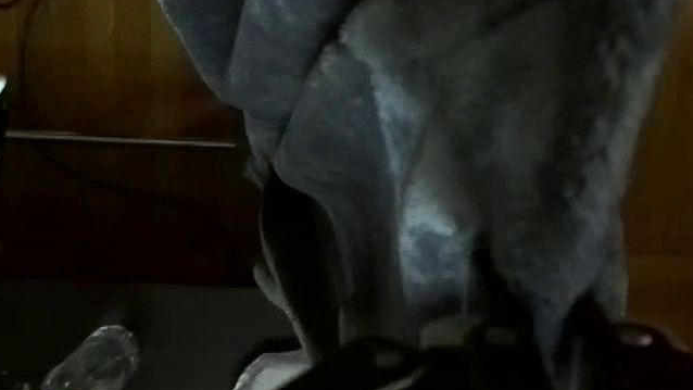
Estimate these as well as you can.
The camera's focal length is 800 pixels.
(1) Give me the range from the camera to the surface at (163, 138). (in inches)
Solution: It's about 51.1 in away.
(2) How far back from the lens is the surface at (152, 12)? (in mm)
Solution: 1275 mm or so.
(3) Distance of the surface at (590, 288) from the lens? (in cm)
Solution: About 14.7 cm from the camera.
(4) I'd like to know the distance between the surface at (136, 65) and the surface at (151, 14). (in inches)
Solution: Just about 3.3 in.
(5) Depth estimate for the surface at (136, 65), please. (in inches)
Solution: Its depth is about 50.5 in.
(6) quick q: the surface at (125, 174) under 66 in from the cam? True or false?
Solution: True.
